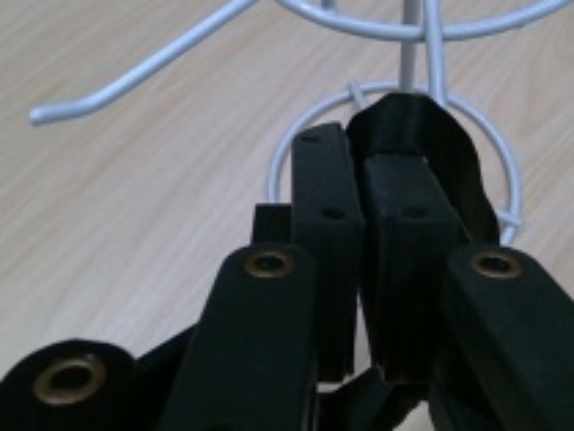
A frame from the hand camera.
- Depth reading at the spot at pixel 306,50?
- Somewhere near 377 millimetres.
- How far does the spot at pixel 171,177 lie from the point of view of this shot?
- 352 millimetres, roughly.
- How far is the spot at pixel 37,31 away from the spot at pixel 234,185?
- Estimated: 192 millimetres.
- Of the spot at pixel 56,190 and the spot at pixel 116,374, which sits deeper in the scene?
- The spot at pixel 56,190.
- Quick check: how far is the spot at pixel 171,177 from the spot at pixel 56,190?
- About 70 millimetres.
